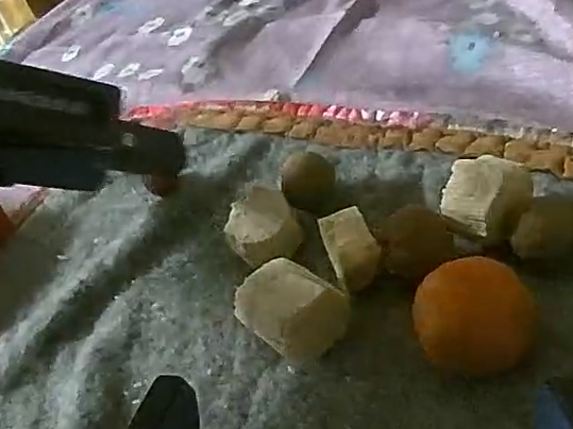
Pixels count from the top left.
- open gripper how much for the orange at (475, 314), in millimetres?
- Around 34 mm
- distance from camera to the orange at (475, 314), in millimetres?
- Around 168 mm
